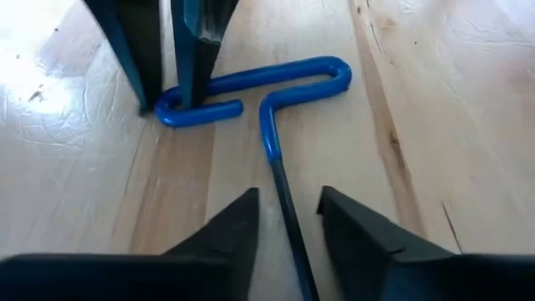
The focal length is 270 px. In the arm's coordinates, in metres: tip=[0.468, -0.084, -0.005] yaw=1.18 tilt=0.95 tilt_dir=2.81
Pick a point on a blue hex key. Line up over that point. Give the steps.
Blue hex key: at (323, 65)
Spot straight below the gripper: (294, 200)
Gap right in the picture: about 0.019 m
Gap up in the picture: about 0.070 m
Picture right, in the arm's axes = (cos(yaw), sin(yaw)) = (cos(1.18), sin(1.18)) = (0.381, 0.925)
Picture up, in the arm's axes = (-sin(yaw), cos(yaw)) = (-0.925, 0.381)
Move = gap right * picture right + gap up * picture up = 0.019 * (0.381, 0.925) + 0.070 * (-0.925, 0.381) = (-0.058, 0.044) m
Target = tip + move = (0.468, -0.084) + (-0.058, 0.044) = (0.410, -0.040) m
Distance to move = sqrt((-0.058)^2 + 0.044^2) = 0.073 m
Lined up before moving (within 0.02 m)? 0.073 >= 0.02, so no
